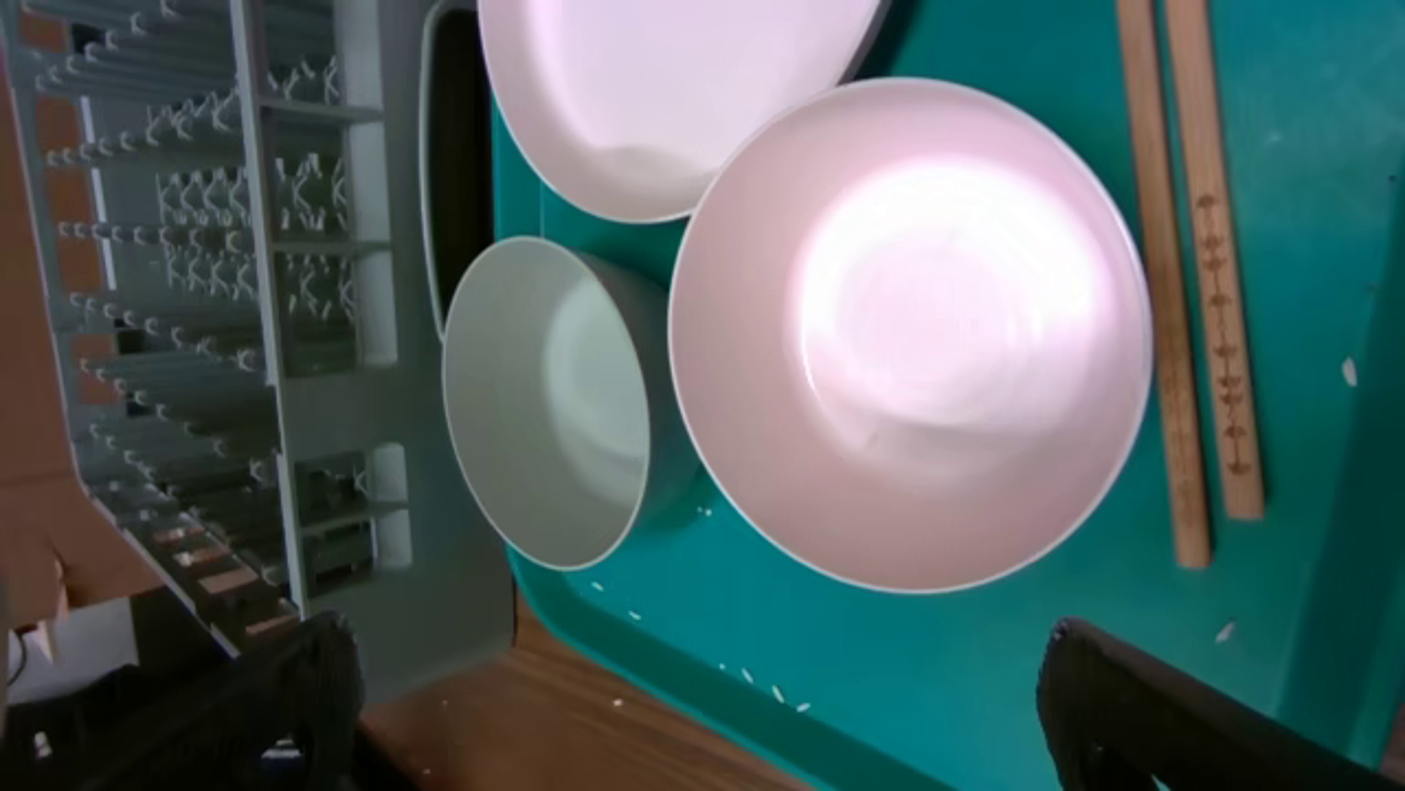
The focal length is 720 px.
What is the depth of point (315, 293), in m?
0.287
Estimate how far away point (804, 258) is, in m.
0.212
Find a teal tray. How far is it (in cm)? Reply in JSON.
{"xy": [909, 669], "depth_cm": 22.7}
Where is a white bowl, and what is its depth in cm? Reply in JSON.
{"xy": [909, 315], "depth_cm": 20.6}
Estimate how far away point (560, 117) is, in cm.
28.4
